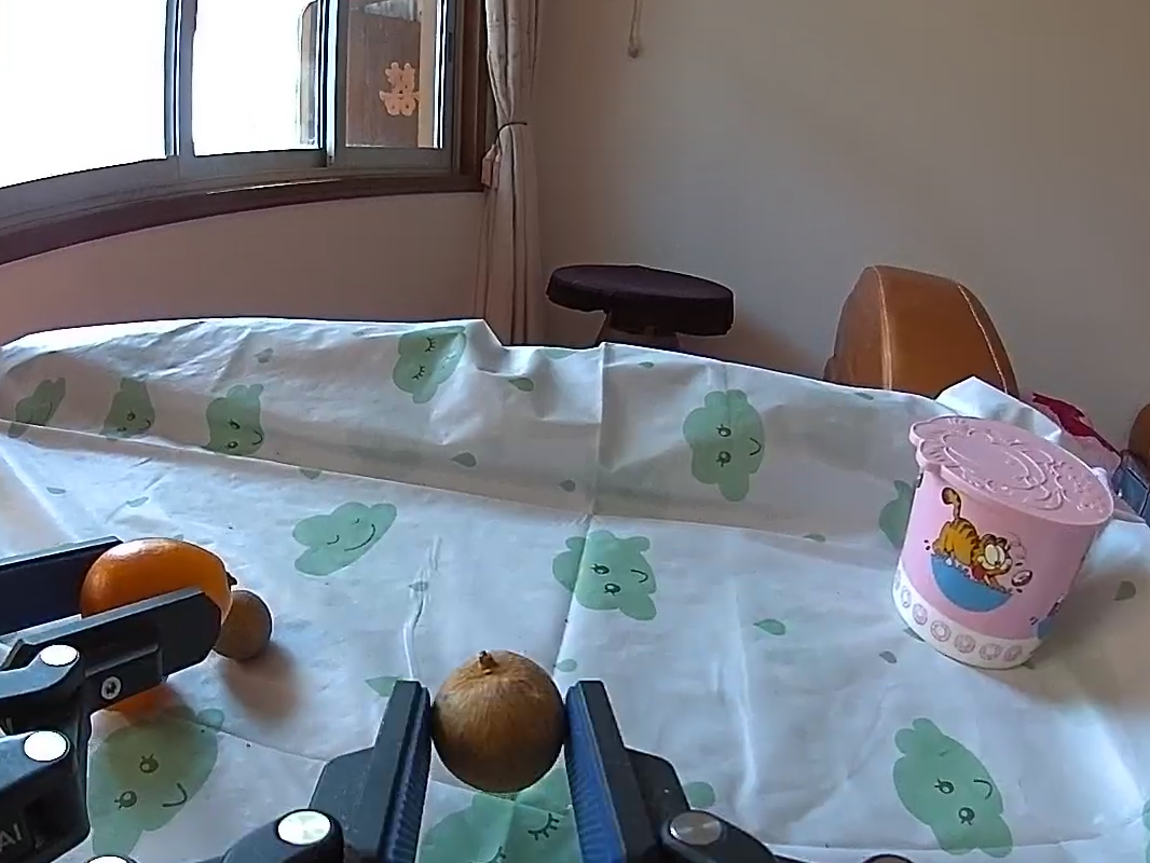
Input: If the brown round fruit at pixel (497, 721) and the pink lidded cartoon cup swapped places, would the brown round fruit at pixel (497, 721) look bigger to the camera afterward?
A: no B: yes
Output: A
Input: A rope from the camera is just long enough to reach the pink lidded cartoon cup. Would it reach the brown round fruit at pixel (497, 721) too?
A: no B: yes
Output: B
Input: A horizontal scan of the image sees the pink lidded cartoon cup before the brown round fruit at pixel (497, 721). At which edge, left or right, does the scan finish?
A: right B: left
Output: B
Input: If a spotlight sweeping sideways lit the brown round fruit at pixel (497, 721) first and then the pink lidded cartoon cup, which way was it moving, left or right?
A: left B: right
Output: B
